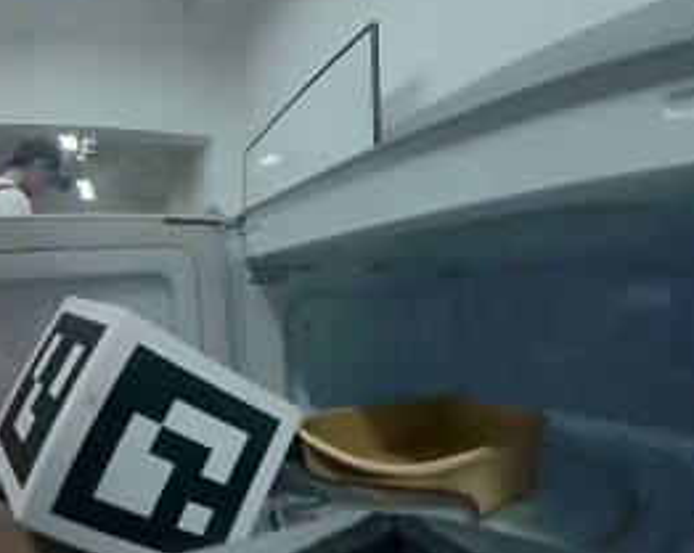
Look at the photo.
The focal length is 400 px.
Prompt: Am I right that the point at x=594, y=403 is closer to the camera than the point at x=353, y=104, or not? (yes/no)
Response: yes

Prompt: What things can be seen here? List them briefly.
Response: Microwave, tan container, marker cube, gripper, person

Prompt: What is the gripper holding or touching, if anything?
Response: It appears to be holding or touching the tan container.

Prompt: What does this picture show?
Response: A gripper with a black-and-white marker cube reaches a tan container inside an open microwave, with a person in the background.

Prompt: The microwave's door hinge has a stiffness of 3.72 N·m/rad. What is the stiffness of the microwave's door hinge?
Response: The door hinge's stiffness is 3.72 N·m/rad.

